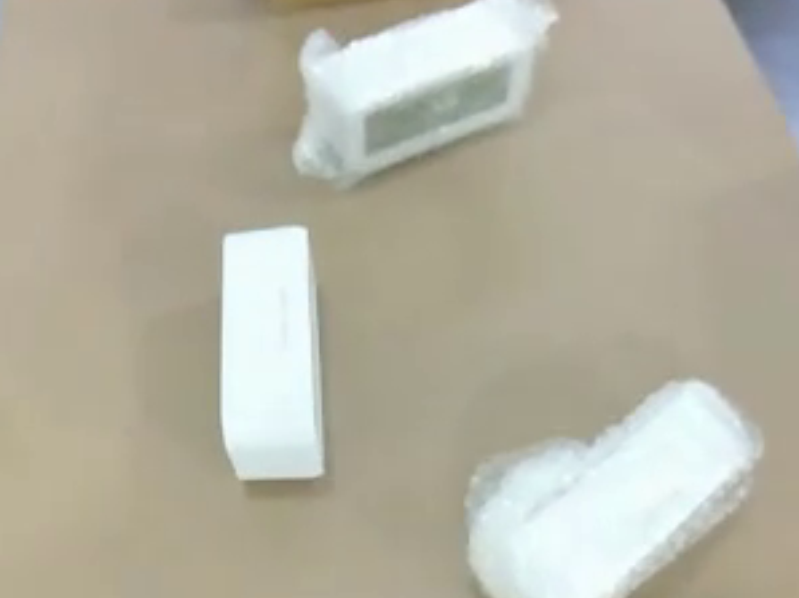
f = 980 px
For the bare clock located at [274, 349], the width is 5.0 centimetres.
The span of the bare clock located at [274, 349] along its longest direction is 13.9 centimetres.
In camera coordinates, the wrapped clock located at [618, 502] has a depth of 44.5 centimetres.
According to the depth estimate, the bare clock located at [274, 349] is 50.6 centimetres from the camera.
